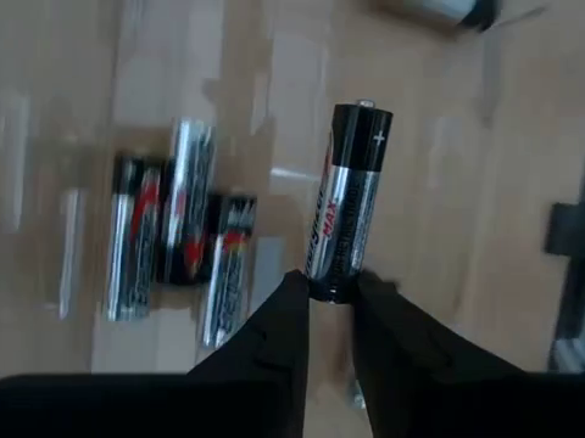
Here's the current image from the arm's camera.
Compute the depth of pixel (350, 174) in camera coordinates. [m]
0.094
How far off is pixel (427, 325) from pixel (176, 128), in m?
0.097
How far from pixel (477, 95) is pixel (238, 286), in m?
0.129
Now determine: pixel (427, 325) or pixel (78, 268), which is farther from the camera?
pixel (78, 268)
What depth does the camera see pixel (238, 286) at, in m?
0.129
So how far away from us is pixel (188, 273) in this picture, in m?
0.121
Tell me if pixel (477, 95) is beyond 0.082 metres from the camera.
yes
